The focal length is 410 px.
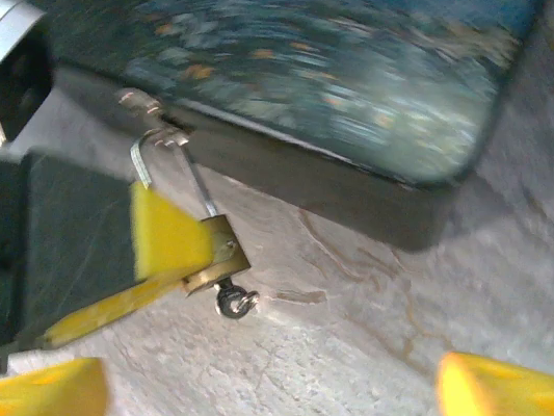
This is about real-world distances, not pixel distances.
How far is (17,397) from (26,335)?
48mm

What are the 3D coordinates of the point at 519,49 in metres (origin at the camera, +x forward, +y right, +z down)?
(0.117, 0.069, -0.045)

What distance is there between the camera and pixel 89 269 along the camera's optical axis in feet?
0.394

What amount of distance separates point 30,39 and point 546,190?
0.223 m

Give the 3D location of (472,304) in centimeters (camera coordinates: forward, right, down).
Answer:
(17.5, 8.5, 4.2)

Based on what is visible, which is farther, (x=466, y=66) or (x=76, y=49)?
(x=76, y=49)

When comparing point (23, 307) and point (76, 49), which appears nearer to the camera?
point (23, 307)

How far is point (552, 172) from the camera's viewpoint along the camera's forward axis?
0.606 ft

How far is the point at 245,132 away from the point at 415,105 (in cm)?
5.3

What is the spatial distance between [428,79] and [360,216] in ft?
0.206

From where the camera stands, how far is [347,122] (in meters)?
0.124

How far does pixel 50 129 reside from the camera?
28.4 cm

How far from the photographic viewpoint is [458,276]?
180mm

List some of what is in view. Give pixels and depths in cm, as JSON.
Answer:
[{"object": "key", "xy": [235, 303], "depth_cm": 16.6}]

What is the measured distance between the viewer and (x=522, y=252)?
17.7 cm

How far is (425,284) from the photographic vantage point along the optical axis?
0.601 feet

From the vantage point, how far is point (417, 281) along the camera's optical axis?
0.184m

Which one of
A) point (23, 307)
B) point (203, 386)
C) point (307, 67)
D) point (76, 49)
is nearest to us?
point (23, 307)
